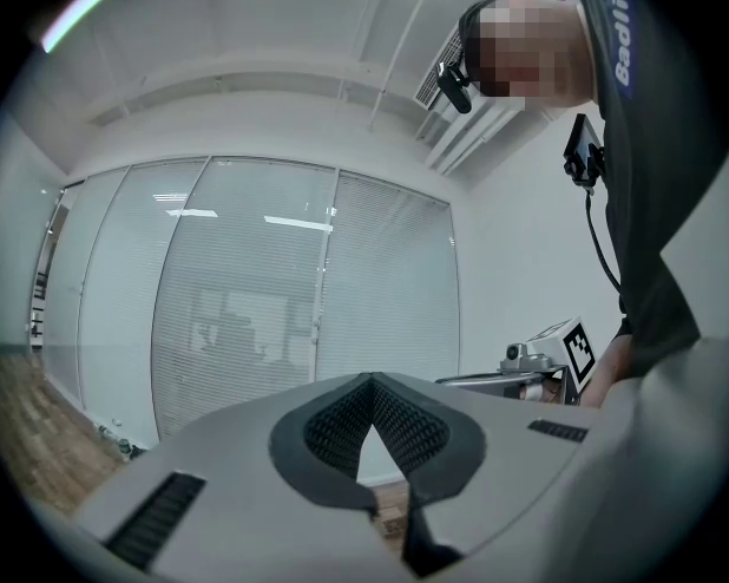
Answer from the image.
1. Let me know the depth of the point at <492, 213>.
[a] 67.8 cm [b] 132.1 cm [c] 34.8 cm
[b] 132.1 cm
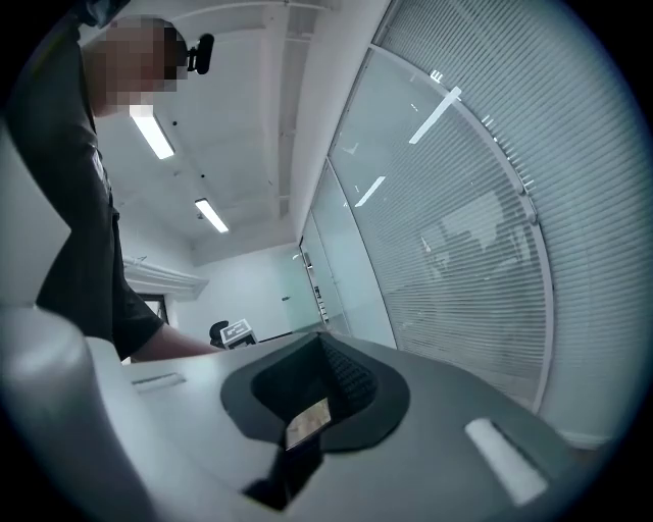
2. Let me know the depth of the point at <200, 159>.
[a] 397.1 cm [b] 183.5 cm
[b] 183.5 cm
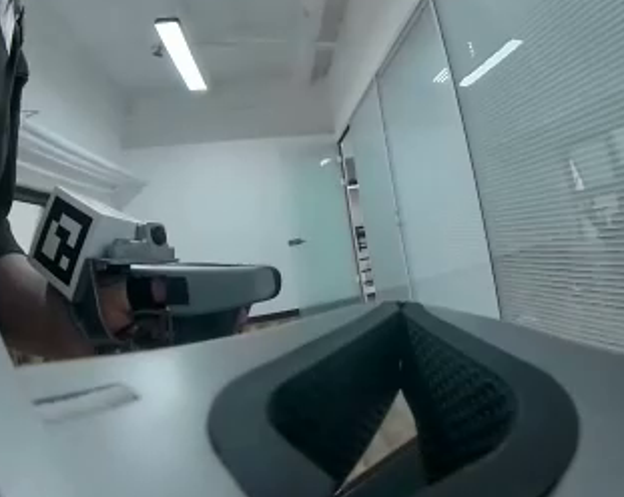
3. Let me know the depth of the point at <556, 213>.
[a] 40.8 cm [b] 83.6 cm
[b] 83.6 cm
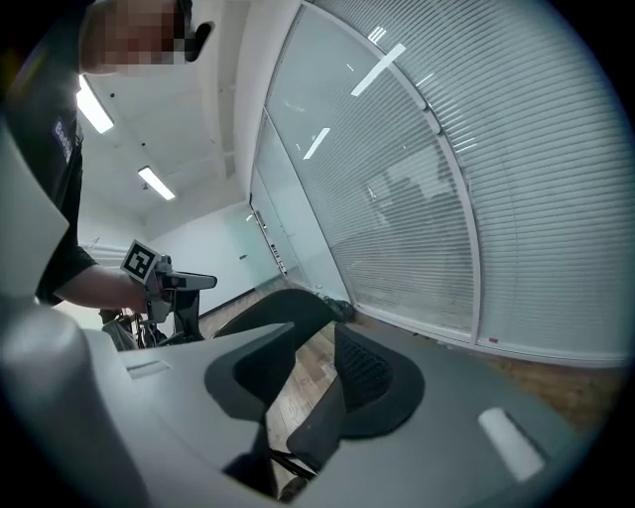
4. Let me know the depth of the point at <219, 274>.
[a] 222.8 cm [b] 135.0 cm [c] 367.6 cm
[c] 367.6 cm
